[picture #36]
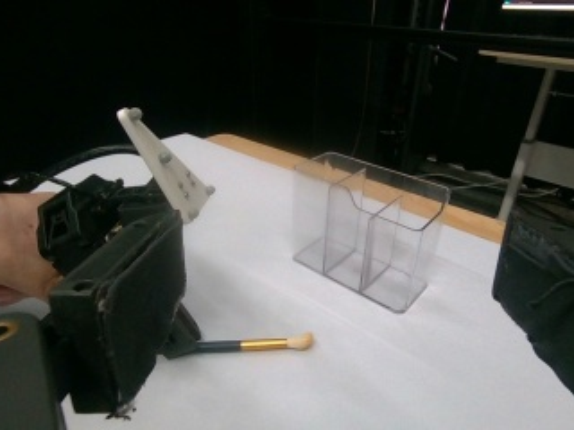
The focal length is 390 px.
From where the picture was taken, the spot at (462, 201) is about 188 centimeters away.
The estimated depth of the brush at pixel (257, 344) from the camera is 30 centimeters.
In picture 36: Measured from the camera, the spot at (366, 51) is 146 centimeters away.
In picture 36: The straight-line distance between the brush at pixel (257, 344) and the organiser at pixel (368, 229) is 13 centimeters.
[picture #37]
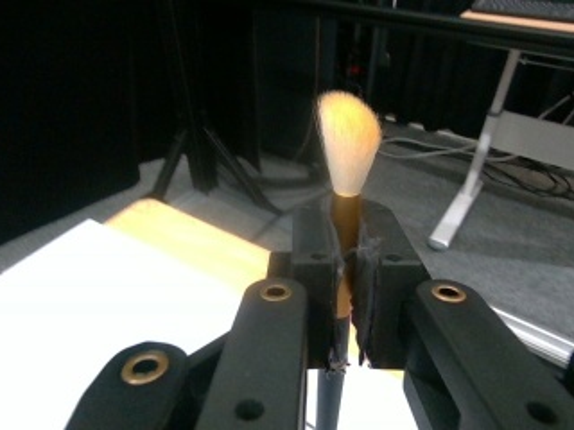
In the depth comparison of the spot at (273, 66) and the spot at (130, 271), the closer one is the spot at (130, 271).
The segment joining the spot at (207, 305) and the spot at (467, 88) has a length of 185 centimeters.
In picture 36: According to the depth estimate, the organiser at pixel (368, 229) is 32 centimeters from the camera.
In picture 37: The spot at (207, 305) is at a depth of 45 centimeters.
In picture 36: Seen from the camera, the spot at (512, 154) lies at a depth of 202 centimeters.
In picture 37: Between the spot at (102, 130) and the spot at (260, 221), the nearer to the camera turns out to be the spot at (102, 130).
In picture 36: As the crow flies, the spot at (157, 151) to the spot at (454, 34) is 104 centimeters.
